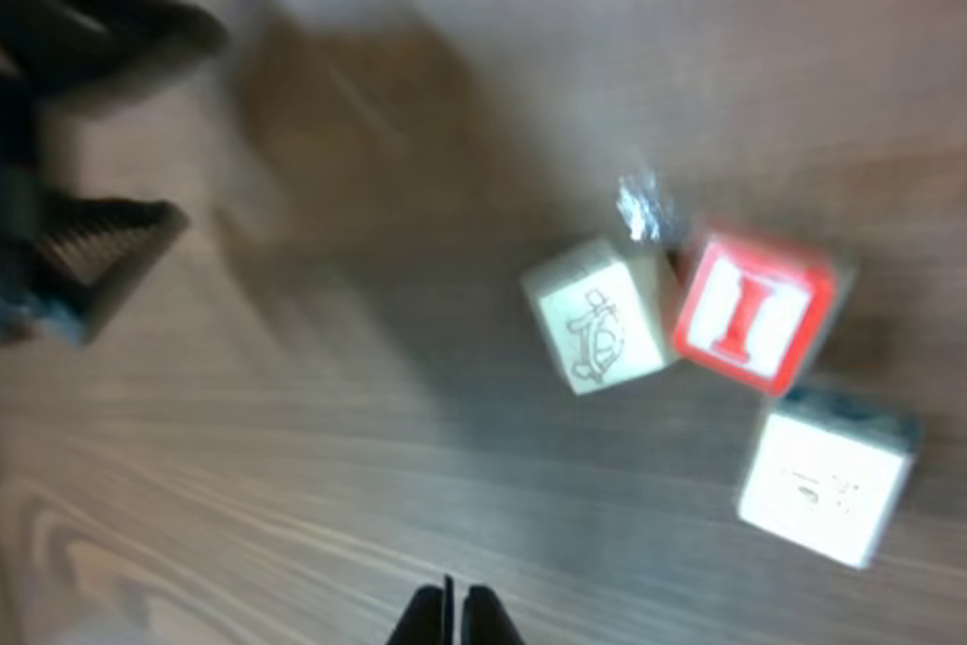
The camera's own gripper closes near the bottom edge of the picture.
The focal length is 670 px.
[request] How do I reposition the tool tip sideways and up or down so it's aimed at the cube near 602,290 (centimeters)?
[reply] 3.8 cm right, then 1.7 cm up
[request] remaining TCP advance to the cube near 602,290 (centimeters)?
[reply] 9.7 cm
